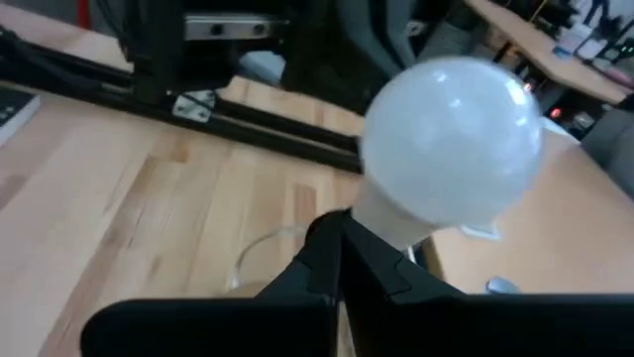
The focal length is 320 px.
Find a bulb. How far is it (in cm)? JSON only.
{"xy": [452, 139], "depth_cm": 10.0}
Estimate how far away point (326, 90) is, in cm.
17.5
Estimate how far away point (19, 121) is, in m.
0.367
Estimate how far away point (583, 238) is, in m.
0.634
